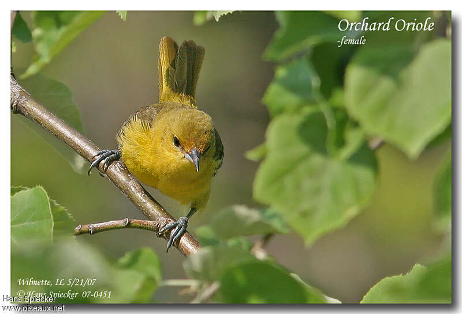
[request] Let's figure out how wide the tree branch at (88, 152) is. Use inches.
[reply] 0.4 inches
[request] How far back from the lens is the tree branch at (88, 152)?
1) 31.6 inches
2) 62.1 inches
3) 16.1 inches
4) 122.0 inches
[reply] 3
